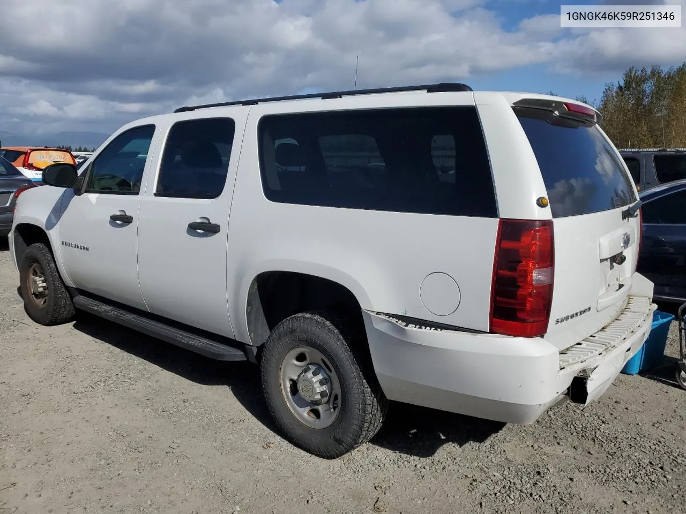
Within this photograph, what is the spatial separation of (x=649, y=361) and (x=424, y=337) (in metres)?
2.81

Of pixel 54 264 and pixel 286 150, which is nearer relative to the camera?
pixel 286 150

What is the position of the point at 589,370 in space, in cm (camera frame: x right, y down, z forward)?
(115, 53, 274)

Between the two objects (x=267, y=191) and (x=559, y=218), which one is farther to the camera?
(x=267, y=191)

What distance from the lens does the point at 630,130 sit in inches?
1292

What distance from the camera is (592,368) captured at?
2760mm

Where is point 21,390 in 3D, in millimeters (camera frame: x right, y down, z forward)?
(-2341, 970, 4273)

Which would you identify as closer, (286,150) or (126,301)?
(286,150)

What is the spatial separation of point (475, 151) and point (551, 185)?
376 millimetres

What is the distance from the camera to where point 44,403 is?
13.3 ft

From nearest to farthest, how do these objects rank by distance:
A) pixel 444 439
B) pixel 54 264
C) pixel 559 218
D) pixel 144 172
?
1. pixel 559 218
2. pixel 444 439
3. pixel 144 172
4. pixel 54 264

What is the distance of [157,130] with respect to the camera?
4336 mm

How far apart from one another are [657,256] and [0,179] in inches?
397

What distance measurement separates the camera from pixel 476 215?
8.57 ft

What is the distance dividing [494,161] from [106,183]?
11.0ft

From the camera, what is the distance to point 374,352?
295 centimetres

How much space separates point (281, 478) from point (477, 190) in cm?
185

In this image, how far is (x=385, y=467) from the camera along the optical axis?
3287mm

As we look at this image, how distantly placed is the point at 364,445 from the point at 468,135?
1.94 metres

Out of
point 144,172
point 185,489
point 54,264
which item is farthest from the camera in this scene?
point 54,264

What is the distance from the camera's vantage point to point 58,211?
5117 mm

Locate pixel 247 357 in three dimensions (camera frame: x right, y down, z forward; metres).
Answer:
(-0.61, 0.65, 3.76)

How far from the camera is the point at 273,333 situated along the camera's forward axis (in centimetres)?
347
